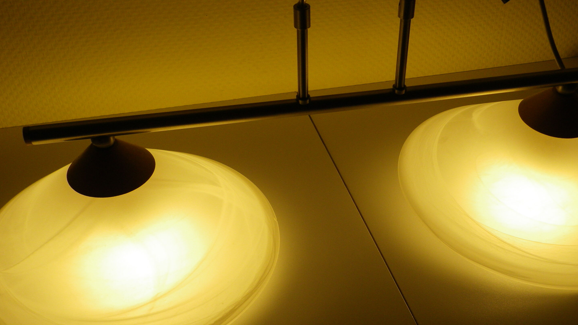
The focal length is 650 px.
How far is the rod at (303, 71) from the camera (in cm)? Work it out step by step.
Edges: (303, 29), (302, 104)
Actual size ~ 6.7 cm
Apparent size = sqrt((303 - 302)**2 + (104 - 29)**2) = 75 px
Depth = focal length * actual size / apparent size = 650 * 6.7 / 75 = 58.1 cm
